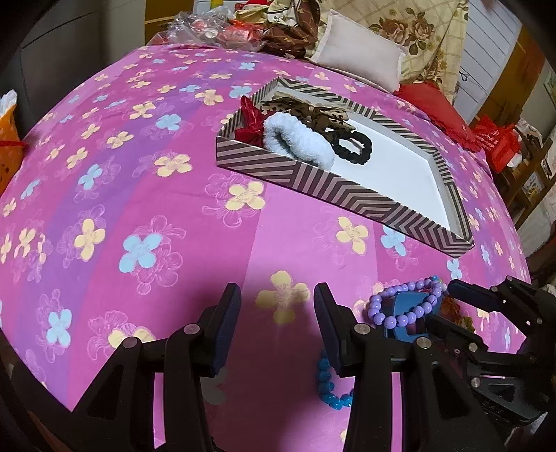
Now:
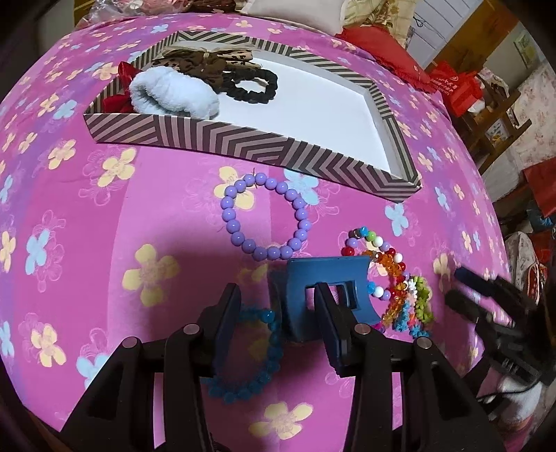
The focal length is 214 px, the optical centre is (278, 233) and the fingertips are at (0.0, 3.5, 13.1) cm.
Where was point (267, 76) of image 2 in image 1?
[363, 139]
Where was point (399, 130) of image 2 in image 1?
[458, 196]
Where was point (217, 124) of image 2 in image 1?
[348, 182]
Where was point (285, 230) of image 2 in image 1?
[385, 273]
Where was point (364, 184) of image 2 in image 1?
[436, 242]
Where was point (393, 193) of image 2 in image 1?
[455, 250]
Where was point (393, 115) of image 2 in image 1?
[454, 182]
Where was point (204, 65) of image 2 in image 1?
[312, 118]
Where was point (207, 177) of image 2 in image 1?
[329, 223]
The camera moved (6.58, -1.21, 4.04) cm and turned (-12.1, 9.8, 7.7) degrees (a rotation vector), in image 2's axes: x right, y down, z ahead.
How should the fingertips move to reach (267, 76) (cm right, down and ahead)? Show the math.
Match in image 1: (363, 139)
Lens distortion: too large to triangulate
Depth by eye: about 20.3 cm
Right of the camera: about -1.3 cm
Down from the camera: about -18.6 cm
Offset = (right, down, depth) - fingertips = (-1.3, -18.6, 20.3) - (0.0, 3.5, 13.1) = (-1.3, -22.1, 7.2) cm
Between the fingers? no
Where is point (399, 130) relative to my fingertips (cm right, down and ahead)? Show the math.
Match in image 1: (458, 196)
Lens distortion: too large to triangulate
Depth by eye: about 21.6 cm
Right of the camera: about 15.3 cm
Down from the camera: about -13.0 cm
Offset = (right, down, depth) - fingertips = (15.3, -13.0, 21.6) - (0.0, 3.5, 13.1) = (15.3, -16.5, 8.5) cm
Between the fingers? no
